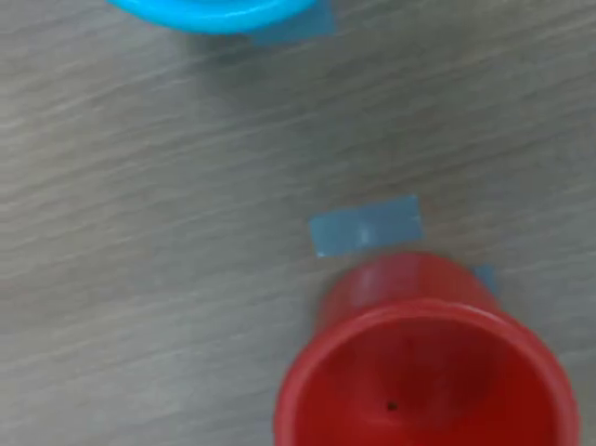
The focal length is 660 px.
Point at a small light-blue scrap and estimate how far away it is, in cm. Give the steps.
Pixel: (388, 222)
Edge pixels: (311, 236), (420, 216)
Apparent span = √((420 - 311)² + (236 - 216)²) = 111 px
Real span ≈ 4.4 cm
Distance from the camera = focal length × real span / apparent span = 660 × 4.4 / 111 = 26.2 cm
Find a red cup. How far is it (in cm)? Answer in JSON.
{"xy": [415, 363], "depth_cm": 27.0}
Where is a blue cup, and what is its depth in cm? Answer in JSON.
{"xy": [212, 16], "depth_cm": 16.9}
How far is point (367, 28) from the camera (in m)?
0.239
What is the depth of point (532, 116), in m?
0.248
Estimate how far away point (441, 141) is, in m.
0.251
